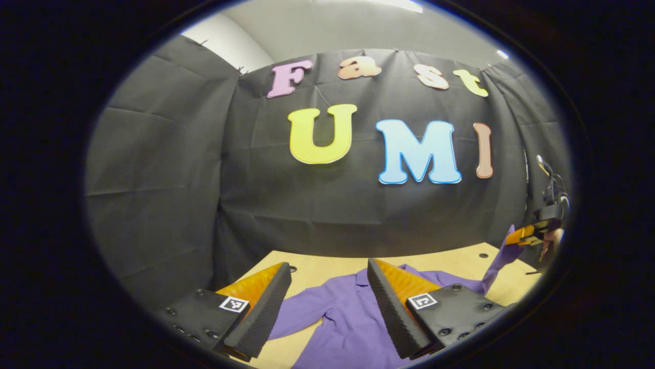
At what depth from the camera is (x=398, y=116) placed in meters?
0.663

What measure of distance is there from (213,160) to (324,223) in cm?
82.6

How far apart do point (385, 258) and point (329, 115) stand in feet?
2.705

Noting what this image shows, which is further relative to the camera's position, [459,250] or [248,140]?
[248,140]

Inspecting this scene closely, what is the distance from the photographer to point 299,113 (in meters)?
0.788

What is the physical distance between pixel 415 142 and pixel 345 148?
324 mm

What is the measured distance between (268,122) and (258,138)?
12.4 cm

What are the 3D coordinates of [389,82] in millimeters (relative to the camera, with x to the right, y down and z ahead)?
(341, -653, 677)

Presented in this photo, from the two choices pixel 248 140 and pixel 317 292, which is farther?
pixel 248 140

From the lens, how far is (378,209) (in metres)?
0.666

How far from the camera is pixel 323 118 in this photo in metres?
0.754

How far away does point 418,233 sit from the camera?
0.628 m

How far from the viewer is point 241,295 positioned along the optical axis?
73mm

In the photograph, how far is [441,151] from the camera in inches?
23.43

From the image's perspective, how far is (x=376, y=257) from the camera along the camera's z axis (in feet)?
2.183

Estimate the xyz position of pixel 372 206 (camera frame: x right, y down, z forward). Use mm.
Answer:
(192, 93, 672)
